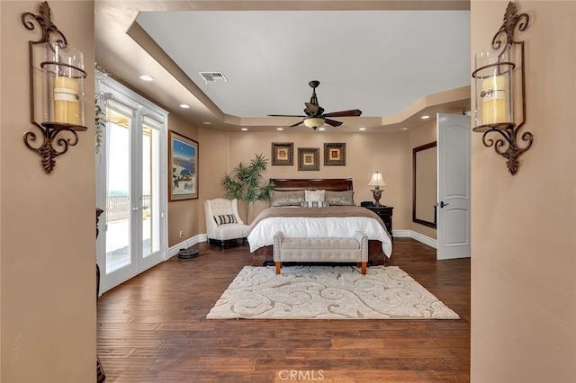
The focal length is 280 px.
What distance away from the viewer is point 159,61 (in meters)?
3.05

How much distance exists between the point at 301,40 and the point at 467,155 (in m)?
3.75

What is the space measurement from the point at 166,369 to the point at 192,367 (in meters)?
0.18

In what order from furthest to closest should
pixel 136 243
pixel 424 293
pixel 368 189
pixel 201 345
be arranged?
pixel 368 189
pixel 136 243
pixel 424 293
pixel 201 345

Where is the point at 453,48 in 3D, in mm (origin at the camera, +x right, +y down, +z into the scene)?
(1793, -1549, 2994)

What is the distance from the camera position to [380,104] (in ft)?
17.2

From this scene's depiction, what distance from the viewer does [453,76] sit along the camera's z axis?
3822 mm

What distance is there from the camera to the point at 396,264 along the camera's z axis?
4441 mm

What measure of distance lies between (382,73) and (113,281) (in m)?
4.41

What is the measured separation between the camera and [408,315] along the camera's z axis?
2.70m

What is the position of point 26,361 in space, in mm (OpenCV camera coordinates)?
(-1066, 695, 1124)

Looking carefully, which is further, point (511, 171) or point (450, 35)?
point (450, 35)

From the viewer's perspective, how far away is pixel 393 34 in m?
2.71

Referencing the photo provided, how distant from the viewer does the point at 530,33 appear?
3.59 feet

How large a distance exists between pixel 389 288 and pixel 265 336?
1.77 m

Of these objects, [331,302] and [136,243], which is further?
[136,243]

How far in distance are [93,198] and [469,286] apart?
4.06 meters

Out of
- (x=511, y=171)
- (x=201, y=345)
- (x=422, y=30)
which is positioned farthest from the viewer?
(x=422, y=30)

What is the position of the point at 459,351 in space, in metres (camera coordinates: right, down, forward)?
(1.33, 1.24, 2.13)

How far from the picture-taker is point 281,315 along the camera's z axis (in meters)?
2.70

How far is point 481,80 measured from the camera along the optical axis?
123cm

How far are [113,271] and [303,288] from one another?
7.91 feet

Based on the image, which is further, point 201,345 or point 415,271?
point 415,271
